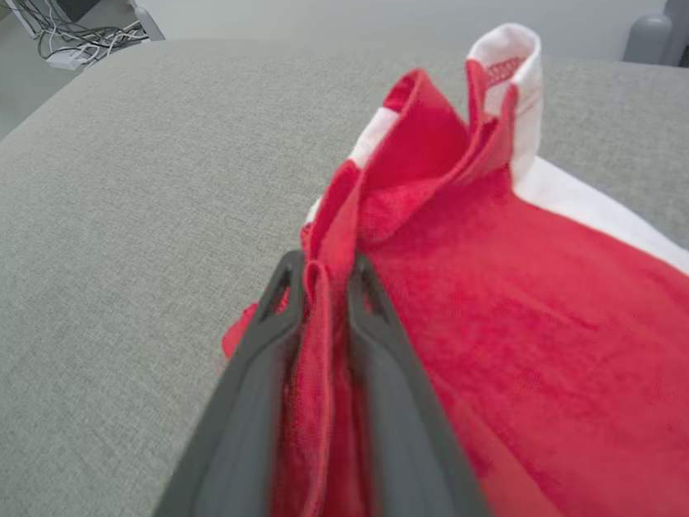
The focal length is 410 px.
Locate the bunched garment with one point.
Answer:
(543,318)

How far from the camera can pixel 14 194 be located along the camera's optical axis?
32.5cm

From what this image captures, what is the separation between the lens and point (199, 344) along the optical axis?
19.1 cm

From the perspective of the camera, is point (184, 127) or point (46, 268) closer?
point (46, 268)

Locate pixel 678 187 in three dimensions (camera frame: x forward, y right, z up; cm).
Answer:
(17.7, 14.6, 3.1)

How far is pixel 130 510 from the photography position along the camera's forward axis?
0.534 ft

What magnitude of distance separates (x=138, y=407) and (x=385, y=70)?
26.6 cm

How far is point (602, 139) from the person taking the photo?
0.666ft

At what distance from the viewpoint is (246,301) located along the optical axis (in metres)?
0.197

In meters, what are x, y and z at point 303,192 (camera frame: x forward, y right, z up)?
(0.227, -0.024, 0.038)

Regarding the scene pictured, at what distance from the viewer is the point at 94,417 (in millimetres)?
188

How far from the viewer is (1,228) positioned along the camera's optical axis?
301mm

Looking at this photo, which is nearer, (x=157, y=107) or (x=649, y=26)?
(x=157, y=107)

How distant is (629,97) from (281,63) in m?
0.255

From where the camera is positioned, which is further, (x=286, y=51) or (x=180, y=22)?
(x=180, y=22)

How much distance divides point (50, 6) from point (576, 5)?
2005mm

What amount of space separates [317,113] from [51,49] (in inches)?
75.99

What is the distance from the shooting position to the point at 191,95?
0.336 metres
